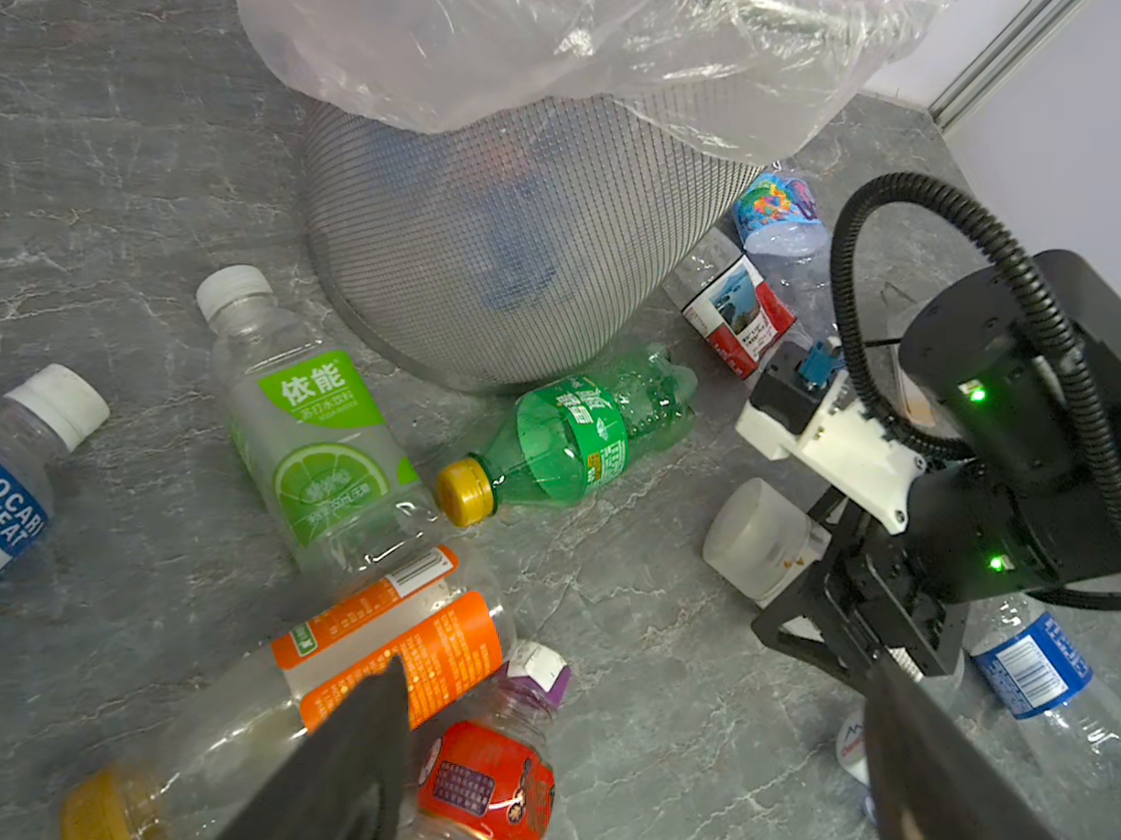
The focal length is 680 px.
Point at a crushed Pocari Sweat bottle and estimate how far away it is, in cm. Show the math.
Pixel: (1079, 723)
Opposite edges: (1016, 717), (1091, 669)
Size in the image = √((1091 − 1016)² + (717 − 669)²) = 89 px
Actual size ≈ 5.3 cm
Distance = focal length × actual size ÷ size in the image = 680 × 5.3 ÷ 89 = 40.5 cm
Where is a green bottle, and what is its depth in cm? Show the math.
Pixel: (611, 414)
Opposite edges: (536, 390), (595, 488)
Size in the image = √((595 − 536)² + (488 − 390)²) = 114 px
Actual size ≈ 5.8 cm
Distance = focal length × actual size ÷ size in the image = 680 × 5.8 ÷ 114 = 34.6 cm
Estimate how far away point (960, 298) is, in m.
0.239
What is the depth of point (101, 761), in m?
0.260
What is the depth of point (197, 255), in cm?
37.5
